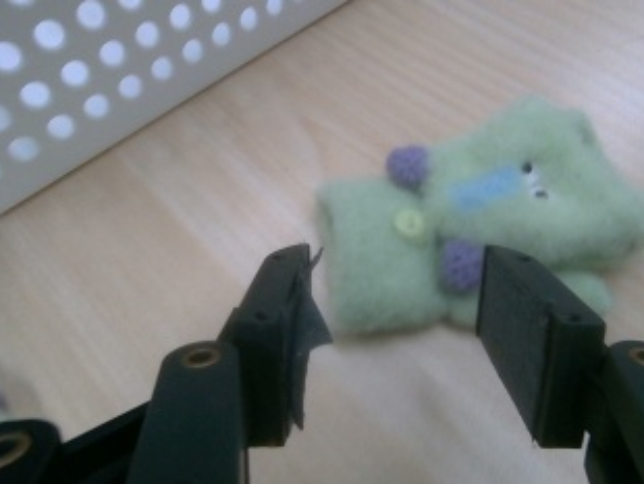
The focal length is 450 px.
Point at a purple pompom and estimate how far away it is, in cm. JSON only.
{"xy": [408, 158], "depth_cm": 16.3}
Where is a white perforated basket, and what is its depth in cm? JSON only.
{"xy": [48, 75], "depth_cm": 15.3}
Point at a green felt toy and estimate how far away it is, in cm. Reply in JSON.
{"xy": [518, 187], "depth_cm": 15.0}
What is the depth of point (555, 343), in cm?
7.1
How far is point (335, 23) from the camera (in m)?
0.23
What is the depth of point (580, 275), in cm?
14.8
